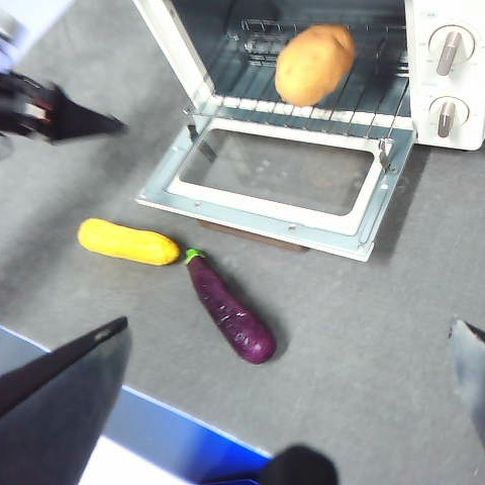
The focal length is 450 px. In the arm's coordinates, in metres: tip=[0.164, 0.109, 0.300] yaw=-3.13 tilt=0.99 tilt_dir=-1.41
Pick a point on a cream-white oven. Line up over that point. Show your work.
Cream-white oven: at (481, 101)
Where the gripper would land: (364, 474)
Gap right in the picture ≈ 0.137 m
Gap up in the picture ≈ 0.288 m
Picture right, in the arm's axes = (cos(yaw), sin(yaw)) = (cos(-3.13), sin(-3.13)) = (-1.000, -0.012)
Picture up, in the arm's axes = (-sin(yaw), cos(yaw)) = (0.012, -1.000)
Move = gap right * picture right + gap up * picture up = 0.137 * (-1.000, -0.012) + 0.288 * (0.012, -1.000) = (-0.134, -0.290) m
New position = tip + move = (0.164, 0.109) + (-0.134, -0.290) = (0.030, -0.181) m
Length of the move = sqrt((-0.134)^2 + (-0.290)^2) = 0.319 m
Lined up before the move (within 0.02 m)? 0.319 >= 0.02, so no
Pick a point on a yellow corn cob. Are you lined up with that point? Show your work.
Yellow corn cob: at (127, 244)
Where the gripper would land: (364, 474)
Gap right in the picture ≈ -0.248 m
Gap up in the picture ≈ 0.238 m
Picture right, in the arm's axes = (cos(yaw), sin(yaw)) = (cos(-3.13), sin(-3.13)) = (-1.000, -0.012)
Picture up, in the arm's axes = (-sin(yaw), cos(yaw)) = (0.012, -1.000)
Move = gap right * picture right + gap up * picture up = -0.248 * (-1.000, -0.012) + 0.238 * (0.012, -1.000) = (0.251, -0.235) m
New position = tip + move = (0.164, 0.109) + (0.251, -0.235) = (0.415, -0.126) m
Length of the move = sqrt(0.251^2 + (-0.235)^2) = 0.344 m
Lined up (within 0.02 m)? 0.344 >= 0.02, so no
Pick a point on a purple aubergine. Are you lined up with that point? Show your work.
Purple aubergine: at (228, 309)
Where the gripper would land: (364, 474)
Gap right in the picture ≈ -0.116 m
Gap up in the picture ≈ 0.139 m
Picture right, in the arm's axes = (cos(yaw), sin(yaw)) = (cos(-3.13), sin(-3.13)) = (-1.000, -0.012)
Picture up, in the arm's axes = (-sin(yaw), cos(yaw)) = (0.012, -1.000)
Move = gap right * picture right + gap up * picture up = -0.116 * (-1.000, -0.012) + 0.139 * (0.012, -1.000) = (0.118, -0.138) m
New position = tip + move = (0.164, 0.109) + (0.118, -0.138) = (0.282, -0.029) m
Length of the move = sqrt(0.118^2 + (-0.138)^2) = 0.182 m
Lined up (within 0.02 m)? 0.182 >= 0.02, so no
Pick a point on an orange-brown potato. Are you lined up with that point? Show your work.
Orange-brown potato: at (314, 65)
Where the gripper would land: (364, 474)
Gap right in the picture ≈ -0.010 m
Gap up in the picture ≈ 0.334 m
Picture right, in the arm's axes = (cos(yaw), sin(yaw)) = (cos(-3.13), sin(-3.13)) = (-1.000, -0.012)
Picture up, in the arm's axes = (-sin(yaw), cos(yaw)) = (0.012, -1.000)
Move = gap right * picture right + gap up * picture up = -0.010 * (-1.000, -0.012) + 0.334 * (0.012, -1.000) = (0.014, -0.334) m
New position = tip + move = (0.164, 0.109) + (0.014, -0.334) = (0.178, -0.225) m
Length of the move = sqrt(0.014^2 + (-0.334)^2) = 0.334 m
Lined up (within 0.02 m)? 0.334 >= 0.02, so no
